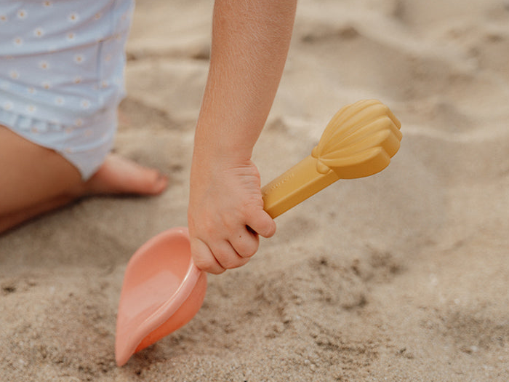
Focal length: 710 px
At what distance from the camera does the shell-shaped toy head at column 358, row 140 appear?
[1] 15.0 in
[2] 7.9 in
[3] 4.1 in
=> 1
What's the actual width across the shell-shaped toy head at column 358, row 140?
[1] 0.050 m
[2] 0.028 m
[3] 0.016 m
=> 1
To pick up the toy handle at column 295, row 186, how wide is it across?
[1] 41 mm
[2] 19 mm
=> 2
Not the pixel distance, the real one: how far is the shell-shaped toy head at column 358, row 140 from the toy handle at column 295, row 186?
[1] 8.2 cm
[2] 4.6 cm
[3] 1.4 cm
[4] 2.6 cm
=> 2
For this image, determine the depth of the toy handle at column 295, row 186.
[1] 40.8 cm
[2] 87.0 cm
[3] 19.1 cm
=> 1
